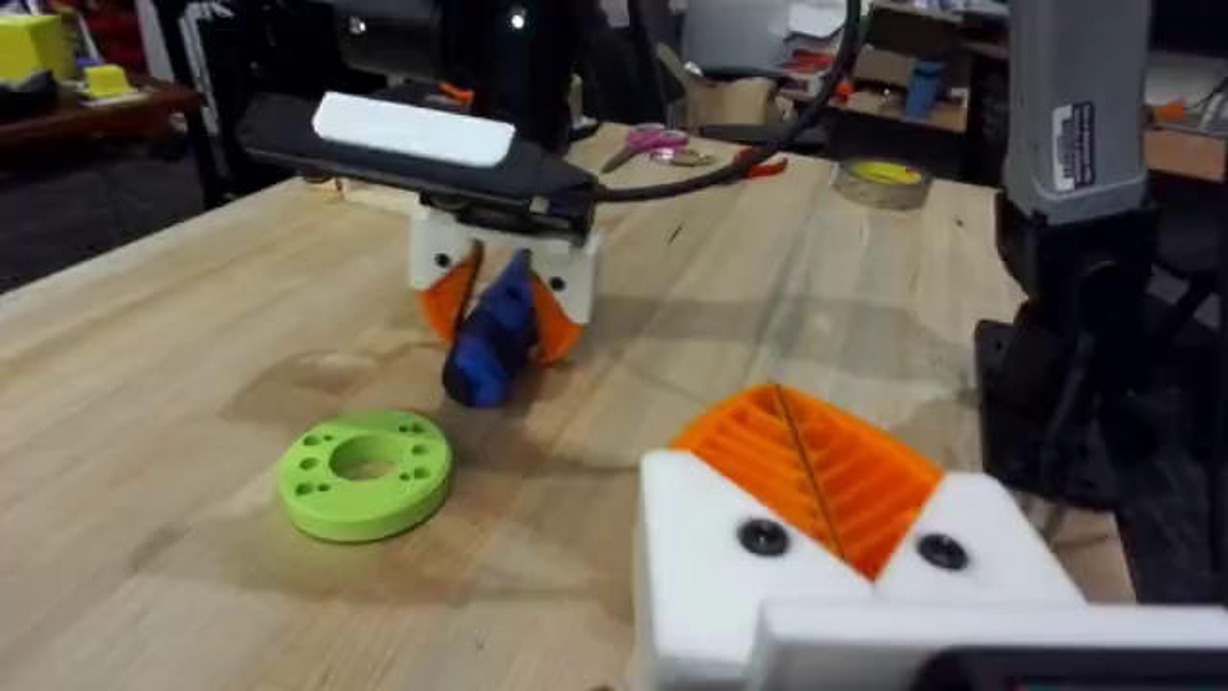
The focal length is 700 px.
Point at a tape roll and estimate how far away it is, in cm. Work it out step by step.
Pixel: (879, 183)
Opposite edges: (837, 176), (927, 191)
Apparent span = √((927 - 837)² + (191 - 176)²) = 91 px
Real span ≈ 10.2 cm
Depth = focal length · real span / apparent span = 700 · 10.2 / 91 = 78.5 cm
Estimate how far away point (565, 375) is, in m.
0.484
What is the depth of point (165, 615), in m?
0.313
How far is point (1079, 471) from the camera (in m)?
0.413
